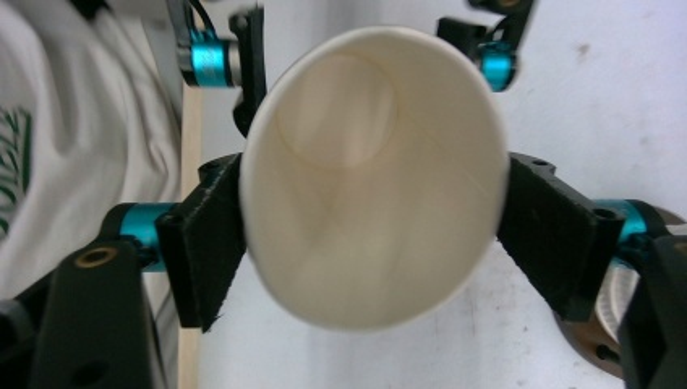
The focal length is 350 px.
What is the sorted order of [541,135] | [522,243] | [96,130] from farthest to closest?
[96,130] > [541,135] > [522,243]

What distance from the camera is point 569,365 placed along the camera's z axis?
21.5 centimetres

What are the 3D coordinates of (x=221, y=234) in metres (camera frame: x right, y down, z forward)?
(-0.027, 0.009, 0.079)

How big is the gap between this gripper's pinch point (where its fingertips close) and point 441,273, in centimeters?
2.8

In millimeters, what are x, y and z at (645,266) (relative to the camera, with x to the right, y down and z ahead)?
(55, 13, 63)

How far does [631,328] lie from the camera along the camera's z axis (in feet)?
0.213

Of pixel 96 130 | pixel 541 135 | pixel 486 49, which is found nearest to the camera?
pixel 486 49

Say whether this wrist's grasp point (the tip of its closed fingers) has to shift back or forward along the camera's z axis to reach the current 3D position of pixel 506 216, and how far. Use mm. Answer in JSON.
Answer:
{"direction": "back", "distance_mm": 18}

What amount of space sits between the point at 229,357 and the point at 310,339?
48 mm

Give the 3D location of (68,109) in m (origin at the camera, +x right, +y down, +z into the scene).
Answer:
(-0.198, -0.061, 0.252)

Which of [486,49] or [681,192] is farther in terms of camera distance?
[681,192]

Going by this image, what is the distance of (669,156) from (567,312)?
241 mm

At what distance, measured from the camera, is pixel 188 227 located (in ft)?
0.221

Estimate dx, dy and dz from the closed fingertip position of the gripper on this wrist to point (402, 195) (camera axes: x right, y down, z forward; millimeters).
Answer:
(10, -6, 3)

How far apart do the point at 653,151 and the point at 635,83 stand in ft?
0.161

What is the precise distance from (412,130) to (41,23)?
1.076ft

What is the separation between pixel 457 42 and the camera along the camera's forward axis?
0.385 ft

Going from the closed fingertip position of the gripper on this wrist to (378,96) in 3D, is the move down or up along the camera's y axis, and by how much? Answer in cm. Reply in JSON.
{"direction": "up", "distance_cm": 4.1}

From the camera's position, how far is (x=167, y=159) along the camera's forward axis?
0.275m

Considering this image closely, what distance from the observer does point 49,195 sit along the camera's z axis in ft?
0.761

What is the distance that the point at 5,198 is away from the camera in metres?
0.213

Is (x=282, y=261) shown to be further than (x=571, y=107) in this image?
No

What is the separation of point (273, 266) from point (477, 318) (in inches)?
6.78

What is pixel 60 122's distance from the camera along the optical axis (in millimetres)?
243

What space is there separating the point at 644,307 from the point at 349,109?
0.097m

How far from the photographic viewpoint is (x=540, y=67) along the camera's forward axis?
0.788ft

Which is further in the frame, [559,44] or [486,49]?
[559,44]
